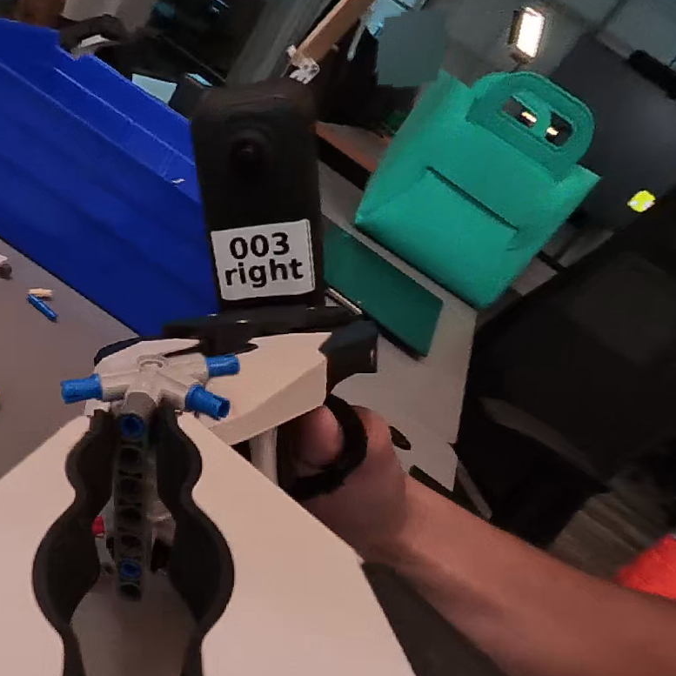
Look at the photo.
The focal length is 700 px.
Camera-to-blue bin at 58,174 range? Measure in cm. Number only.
46.5
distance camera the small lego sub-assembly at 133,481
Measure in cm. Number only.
13.7
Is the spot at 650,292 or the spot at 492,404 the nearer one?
spot at 492,404
